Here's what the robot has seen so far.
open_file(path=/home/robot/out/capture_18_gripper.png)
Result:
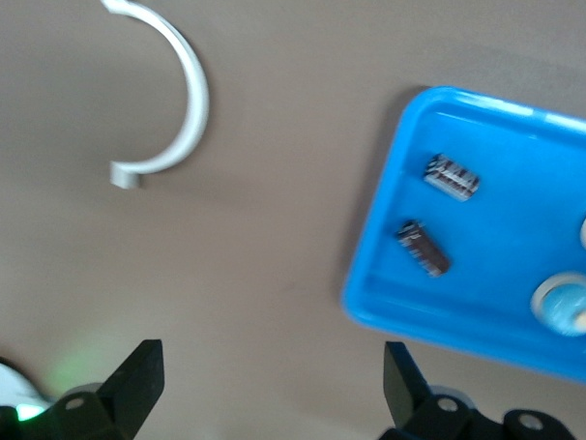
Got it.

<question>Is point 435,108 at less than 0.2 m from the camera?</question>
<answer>no</answer>
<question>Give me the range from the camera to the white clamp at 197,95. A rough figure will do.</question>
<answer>~0.36 m</answer>
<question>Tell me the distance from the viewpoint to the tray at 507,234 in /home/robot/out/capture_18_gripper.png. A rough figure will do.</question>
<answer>~0.40 m</answer>
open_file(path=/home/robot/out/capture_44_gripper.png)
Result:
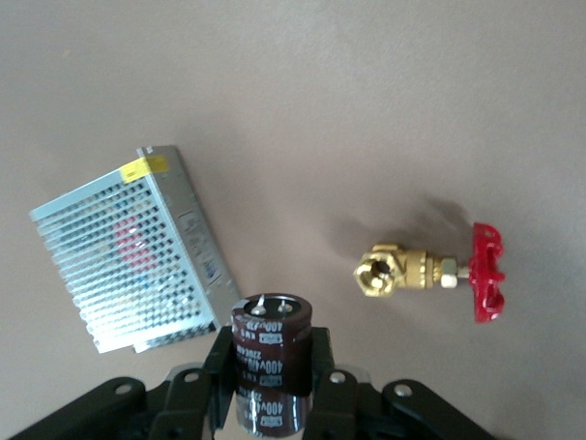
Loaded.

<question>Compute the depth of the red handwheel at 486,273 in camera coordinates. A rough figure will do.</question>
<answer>~0.18 m</answer>
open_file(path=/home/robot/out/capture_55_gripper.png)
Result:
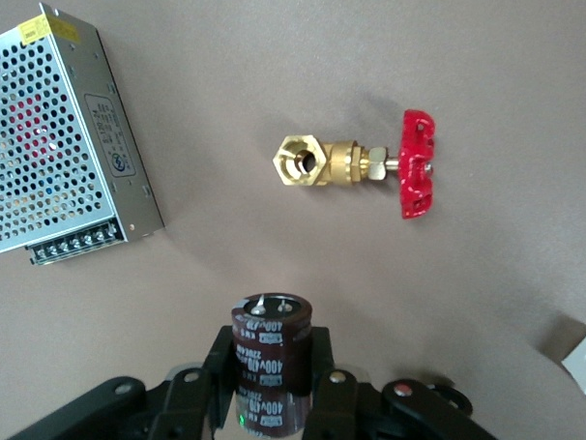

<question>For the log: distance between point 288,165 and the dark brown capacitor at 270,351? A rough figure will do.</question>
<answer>~0.09 m</answer>
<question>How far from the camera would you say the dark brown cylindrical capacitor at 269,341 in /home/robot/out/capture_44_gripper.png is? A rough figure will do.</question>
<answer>~0.13 m</answer>
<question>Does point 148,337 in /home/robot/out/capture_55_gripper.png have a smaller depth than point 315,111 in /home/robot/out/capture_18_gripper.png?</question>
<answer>yes</answer>
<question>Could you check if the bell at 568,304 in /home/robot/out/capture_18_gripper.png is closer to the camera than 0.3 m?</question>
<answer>no</answer>
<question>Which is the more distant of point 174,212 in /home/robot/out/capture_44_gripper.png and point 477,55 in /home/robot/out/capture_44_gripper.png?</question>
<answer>point 174,212 in /home/robot/out/capture_44_gripper.png</answer>
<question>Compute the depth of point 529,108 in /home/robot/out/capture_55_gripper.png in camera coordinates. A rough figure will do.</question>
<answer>~0.19 m</answer>
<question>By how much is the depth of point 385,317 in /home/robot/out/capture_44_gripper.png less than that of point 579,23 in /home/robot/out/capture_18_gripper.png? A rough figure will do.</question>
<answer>0.08 m</answer>
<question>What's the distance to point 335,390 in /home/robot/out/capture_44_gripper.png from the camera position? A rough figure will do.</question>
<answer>~0.11 m</answer>
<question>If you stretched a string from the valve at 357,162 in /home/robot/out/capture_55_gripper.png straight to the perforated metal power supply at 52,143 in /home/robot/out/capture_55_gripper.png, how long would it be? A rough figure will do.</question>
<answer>~0.16 m</answer>
